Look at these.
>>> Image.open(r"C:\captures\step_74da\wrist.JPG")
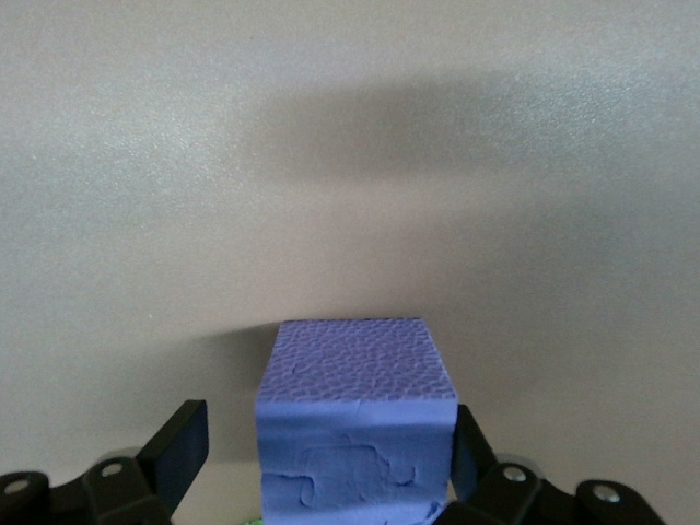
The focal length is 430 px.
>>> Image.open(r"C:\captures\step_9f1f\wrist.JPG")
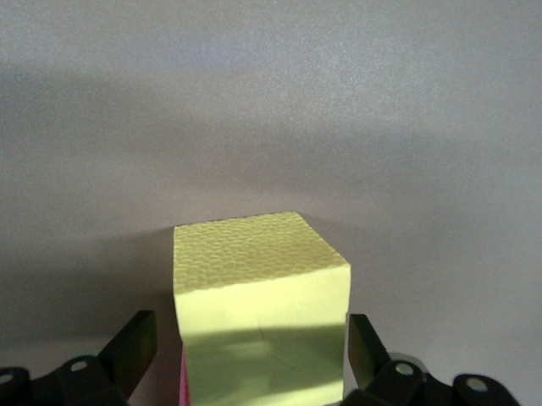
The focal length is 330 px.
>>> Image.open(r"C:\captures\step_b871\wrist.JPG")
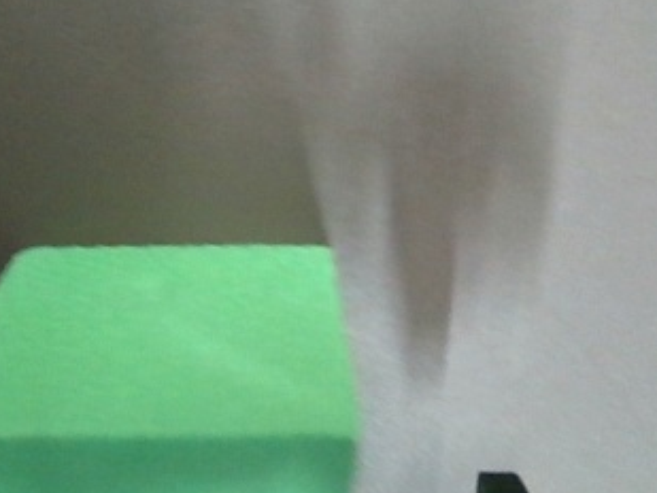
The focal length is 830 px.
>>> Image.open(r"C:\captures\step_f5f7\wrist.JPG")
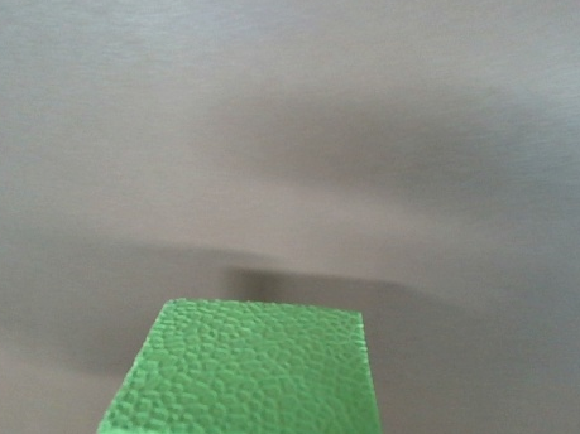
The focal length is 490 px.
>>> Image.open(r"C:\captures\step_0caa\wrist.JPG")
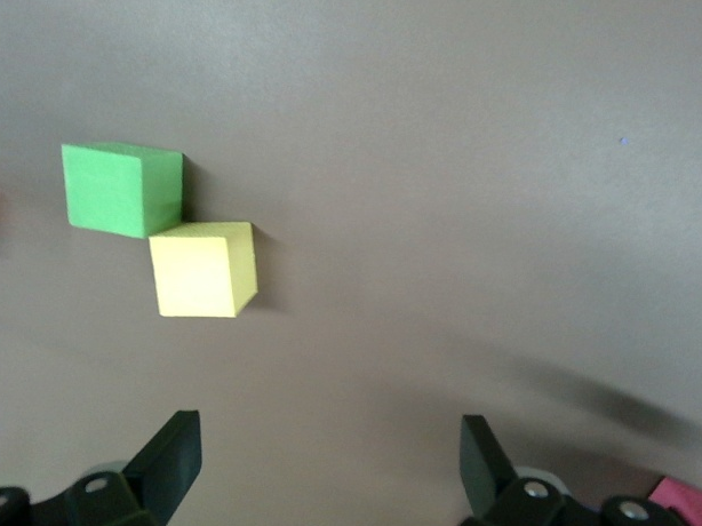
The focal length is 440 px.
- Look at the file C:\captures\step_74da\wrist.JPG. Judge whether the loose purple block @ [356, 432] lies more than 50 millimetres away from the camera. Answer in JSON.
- {"answer": true}
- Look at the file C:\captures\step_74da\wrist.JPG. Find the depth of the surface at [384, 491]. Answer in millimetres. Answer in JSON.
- {"answer_mm": 133}
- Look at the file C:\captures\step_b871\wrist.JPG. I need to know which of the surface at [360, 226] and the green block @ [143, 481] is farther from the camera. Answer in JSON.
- {"answer": "surface at [360, 226]"}
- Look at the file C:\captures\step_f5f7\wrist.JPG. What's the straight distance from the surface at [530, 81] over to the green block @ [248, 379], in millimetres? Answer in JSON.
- {"answer_mm": 143}
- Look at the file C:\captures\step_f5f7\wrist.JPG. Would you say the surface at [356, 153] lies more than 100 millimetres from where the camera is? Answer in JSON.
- {"answer": true}
